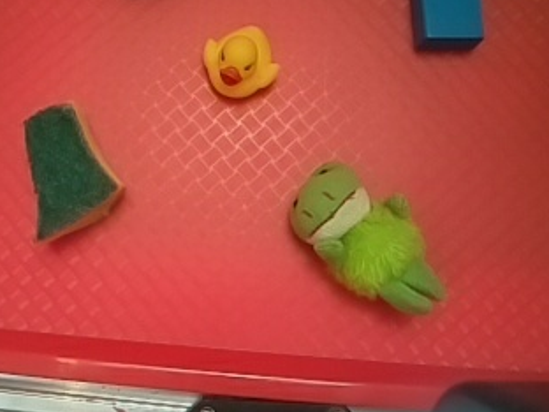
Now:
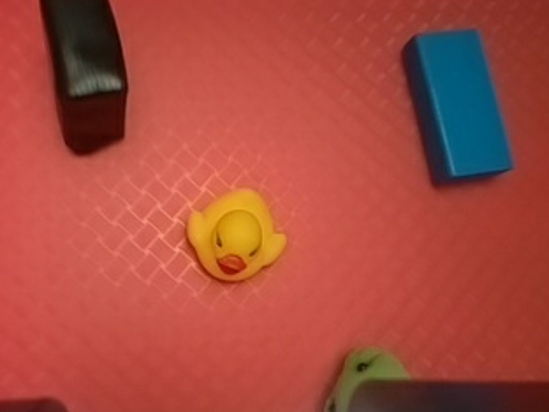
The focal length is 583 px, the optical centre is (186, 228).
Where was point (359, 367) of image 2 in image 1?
[321, 172]
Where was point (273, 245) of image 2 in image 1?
[268, 71]
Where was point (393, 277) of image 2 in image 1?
[368, 117]
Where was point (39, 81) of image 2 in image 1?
out of view
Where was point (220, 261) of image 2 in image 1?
[222, 73]
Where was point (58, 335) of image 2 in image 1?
[95, 125]
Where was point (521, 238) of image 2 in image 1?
[487, 103]
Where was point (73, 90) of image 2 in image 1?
out of view
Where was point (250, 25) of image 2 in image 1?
out of view
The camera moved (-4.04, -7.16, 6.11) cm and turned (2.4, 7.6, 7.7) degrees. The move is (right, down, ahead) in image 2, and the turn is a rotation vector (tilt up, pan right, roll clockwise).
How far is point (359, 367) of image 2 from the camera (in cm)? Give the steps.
Same point in image 1: (321, 172)
Lens distortion: small
Without the rotation = (321, 172) rotated by (-2.4, -7.6, -7.7) degrees = (235, 185)
Shift in y = 185 - 367 = -182 px
Pixels from centre = 185 - 228 = -43 px
Depth = (focal length * move down - pixels from centre * move ahead) / shift = (583 * (-7.16) - (-43) * 6.11) / (-182) = (-4174.28 - (-262.73)) / (-182) = -3911.55 / (-182) = 21.5 cm
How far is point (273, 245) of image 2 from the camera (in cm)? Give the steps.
Same point in image 1: (268, 71)
Lens distortion: small
Without the rotation = (268, 71) rotated by (-2.4, -7.6, -7.7) degrees = (170, 94)
Shift in y = 94 - 245 = -151 px
Pixels from centre = 94 - 228 = -134 px
Depth = (focal length * move down - pixels from centre * move ahead) / shift = (583 * (-7.16) - (-134) * 6.11) / (-151) = (-4174.28 - (-818.74)) / (-151) = -3355.54 / (-151) = 22.2 cm
